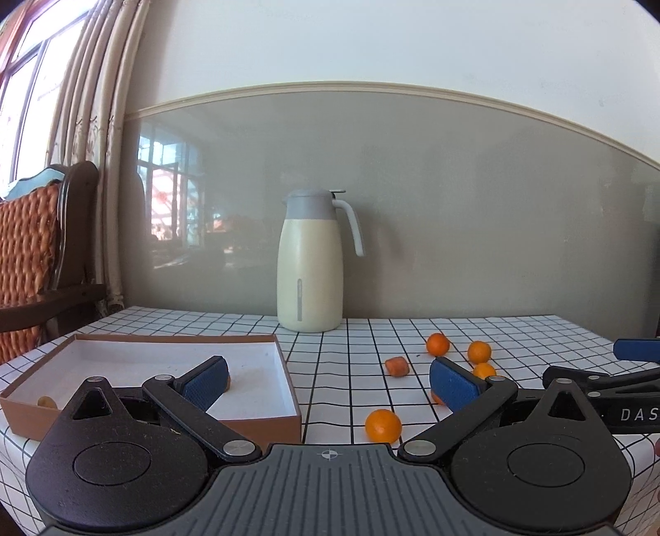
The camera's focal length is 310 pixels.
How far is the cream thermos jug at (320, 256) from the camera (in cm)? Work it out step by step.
Actual size ≈ 27.2 cm
Edge pixels: (318, 331), (322, 190)
Size in pixels = √((322 - 318)² + (331 - 190)²) = 141 px
Distance from the camera = focal length · actual size / size in pixels = 310 · 27.2 / 141 = 59.8 cm
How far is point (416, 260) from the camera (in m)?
0.71
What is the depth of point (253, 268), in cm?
73.2
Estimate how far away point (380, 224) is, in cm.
70.3
